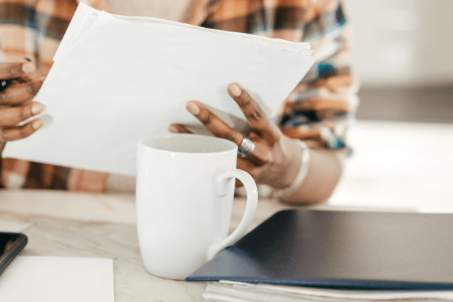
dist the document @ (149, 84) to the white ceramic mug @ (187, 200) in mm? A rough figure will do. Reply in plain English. The distance separating the document @ (149, 84) and the white ceramic mug @ (187, 200) is roughly 111 mm.
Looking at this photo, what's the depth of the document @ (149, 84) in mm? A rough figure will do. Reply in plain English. The document @ (149, 84) lies at roughly 695 mm from the camera.
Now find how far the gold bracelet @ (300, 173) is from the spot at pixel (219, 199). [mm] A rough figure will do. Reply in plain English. As the crow flies, the spot at pixel (219, 199) to the gold bracelet @ (300, 173) is 236 mm.
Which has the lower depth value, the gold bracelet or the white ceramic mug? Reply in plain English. The nearer to the camera, of the gold bracelet and the white ceramic mug, is the white ceramic mug.
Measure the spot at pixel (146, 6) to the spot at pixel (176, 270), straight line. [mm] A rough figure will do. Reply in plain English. The distance from the spot at pixel (146, 6) to the spot at pixel (176, 270) is 504 mm.
